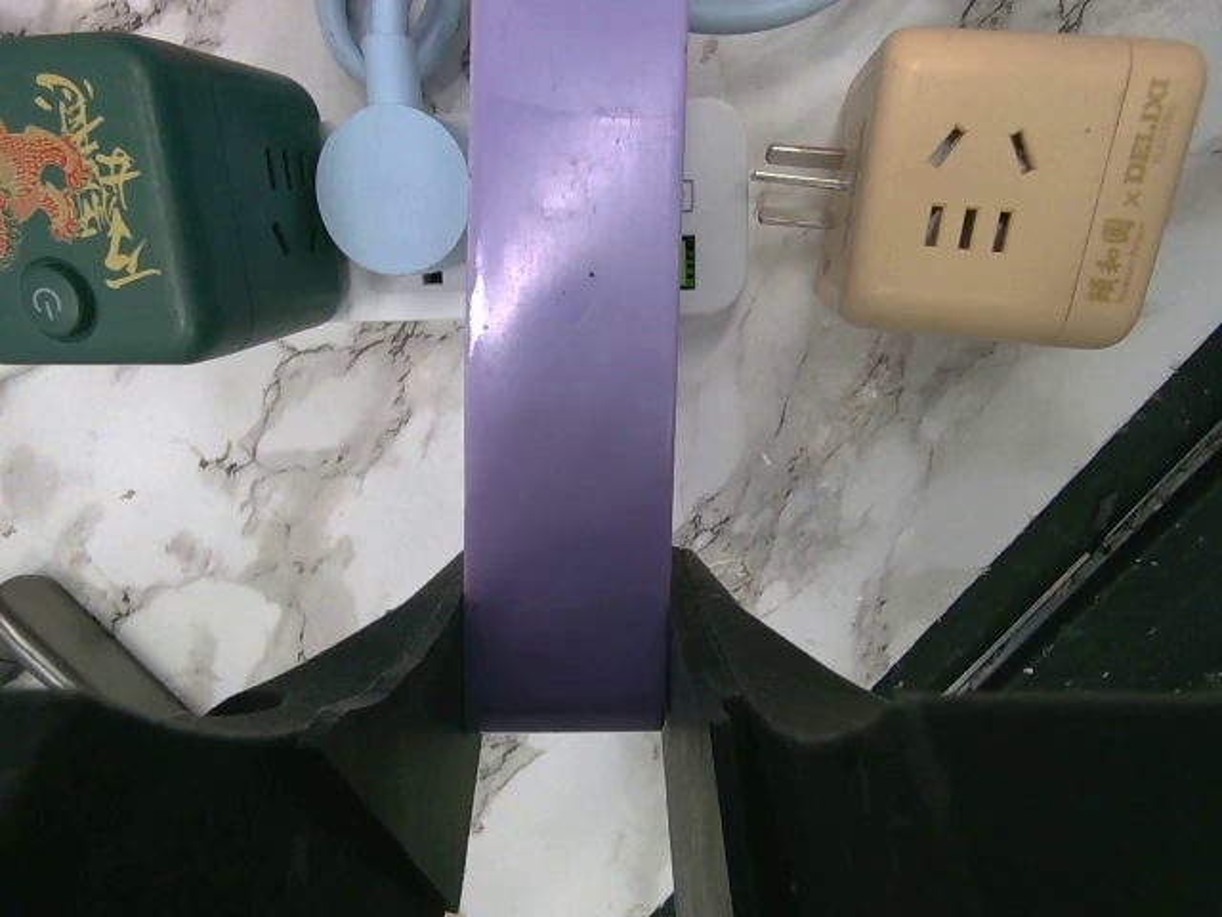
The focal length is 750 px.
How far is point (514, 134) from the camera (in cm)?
10.5
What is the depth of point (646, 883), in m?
0.272
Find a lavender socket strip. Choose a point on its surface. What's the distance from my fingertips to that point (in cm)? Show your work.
Where the fingertips would meet: at (584, 562), depth ≈ 14.9 cm
Lavender socket strip: at (579, 81), depth ≈ 10.5 cm
Ahead = object depth - fingertip depth = 10.5 - 14.9 = -4.4 cm
Right of the fingertips ≈ 0.1 cm
Down from the fingertips ≈ -7.3 cm
Straight-line distance = sqrt(ahead^2 + right^2 + down^2) = sqrt((-4.4)^2 + 0.1^2 + (-7.3)^2) = 8.5 cm
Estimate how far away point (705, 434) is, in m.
0.220
